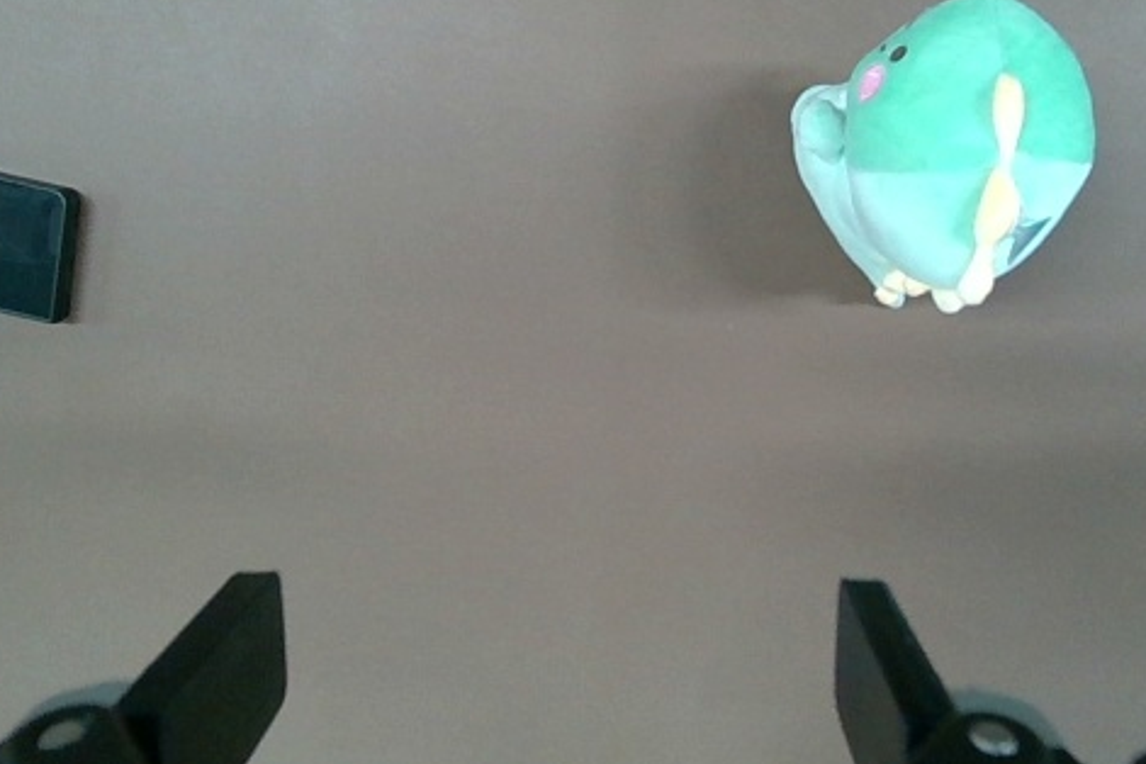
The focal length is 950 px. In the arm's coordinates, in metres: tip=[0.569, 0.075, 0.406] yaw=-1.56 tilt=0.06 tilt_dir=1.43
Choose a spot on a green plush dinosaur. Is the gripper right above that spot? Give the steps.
Green plush dinosaur: pixel (947, 159)
Where the gripper would land: (649, 285)
Gap right in the picture ≈ 0.128 m
Gap up in the picture ≈ 0.076 m
Picture right, in the arm's axes = (cos(yaw), sin(yaw)) = (cos(-1.56), sin(-1.56)) = (0.011, -1.000)
Picture up, in the arm's axes = (-sin(yaw), cos(yaw)) = (1.000, 0.011)
Move = gap right × picture right + gap up × picture up = 0.128 × (0.011, -1.000) + 0.076 × (1.000, 0.011) = (0.077, -0.127) m
Target = tip + move = (0.569, 0.075) + (0.077, -0.127) = (0.646, -0.052) m
Distance to move = √(0.077² + (-0.127)²) = 0.149 m
Lined up (within 0.02 m)? 0.149 ≥ 0.02, so no
